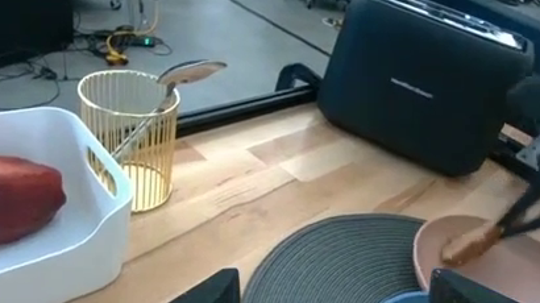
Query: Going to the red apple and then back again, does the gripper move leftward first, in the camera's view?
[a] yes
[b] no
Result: a
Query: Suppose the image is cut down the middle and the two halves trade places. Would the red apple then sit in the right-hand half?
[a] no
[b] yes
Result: b
